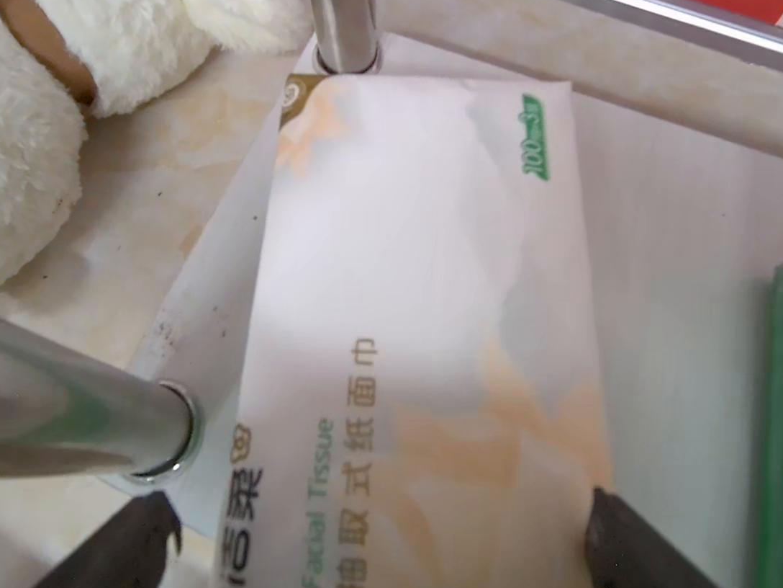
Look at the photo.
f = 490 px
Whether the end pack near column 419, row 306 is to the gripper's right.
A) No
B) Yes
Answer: B) Yes
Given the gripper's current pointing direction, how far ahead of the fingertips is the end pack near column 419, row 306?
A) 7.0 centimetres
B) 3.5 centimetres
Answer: B) 3.5 centimetres
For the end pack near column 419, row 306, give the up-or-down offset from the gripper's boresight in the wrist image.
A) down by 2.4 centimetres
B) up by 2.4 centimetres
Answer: B) up by 2.4 centimetres
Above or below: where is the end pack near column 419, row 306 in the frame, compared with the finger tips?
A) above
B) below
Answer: A) above
